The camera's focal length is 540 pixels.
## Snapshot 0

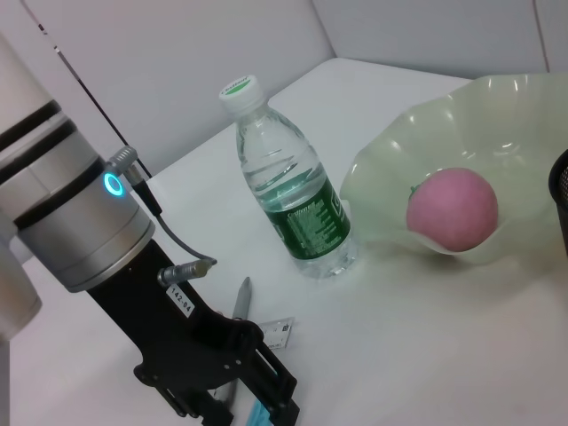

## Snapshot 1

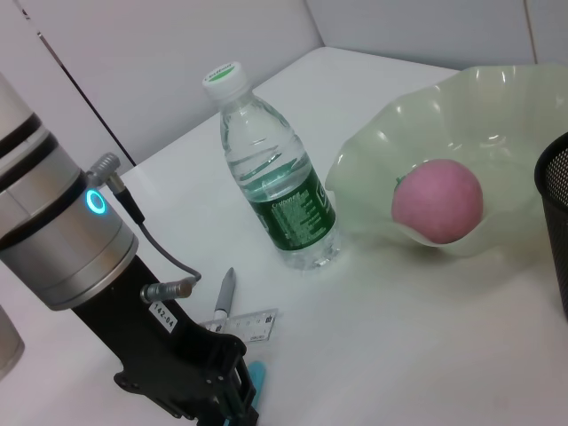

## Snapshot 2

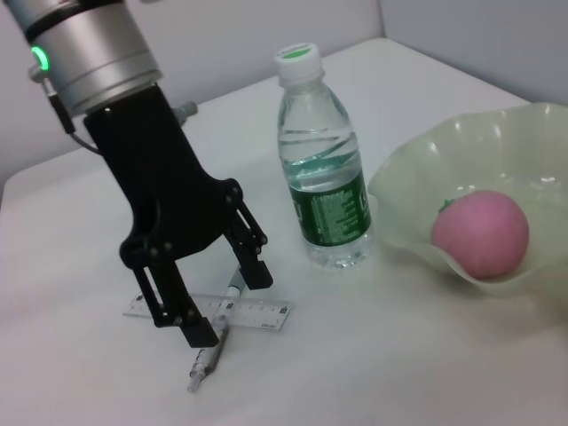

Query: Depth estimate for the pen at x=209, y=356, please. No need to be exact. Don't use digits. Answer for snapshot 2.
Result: thirty-nine centimetres
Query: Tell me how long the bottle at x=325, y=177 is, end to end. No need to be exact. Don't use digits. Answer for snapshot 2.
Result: eighteen centimetres
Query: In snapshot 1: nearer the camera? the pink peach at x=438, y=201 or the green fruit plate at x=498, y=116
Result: the pink peach
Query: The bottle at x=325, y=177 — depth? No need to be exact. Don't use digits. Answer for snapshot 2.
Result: thirty-nine centimetres
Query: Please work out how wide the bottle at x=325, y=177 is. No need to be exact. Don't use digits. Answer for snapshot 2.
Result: six centimetres
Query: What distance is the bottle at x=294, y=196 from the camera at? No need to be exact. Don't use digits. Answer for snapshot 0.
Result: forty-one centimetres
